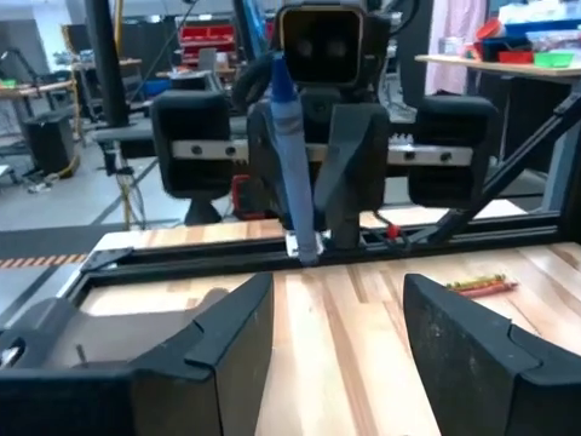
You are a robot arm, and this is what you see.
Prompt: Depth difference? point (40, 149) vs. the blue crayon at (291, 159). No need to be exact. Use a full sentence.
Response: Point (40, 149) is farther from the camera than the blue crayon at (291, 159) by 359 cm.

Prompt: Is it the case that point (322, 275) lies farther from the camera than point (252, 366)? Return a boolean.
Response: True

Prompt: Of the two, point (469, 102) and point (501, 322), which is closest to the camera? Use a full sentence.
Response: Of point (469, 102) and point (501, 322), the camera is closer to point (501, 322).

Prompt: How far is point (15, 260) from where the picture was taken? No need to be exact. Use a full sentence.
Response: Point (15, 260) appears at a camera distance of 243 cm.

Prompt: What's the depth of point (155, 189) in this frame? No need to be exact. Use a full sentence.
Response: The image puts point (155, 189) at a depth of 338 cm.

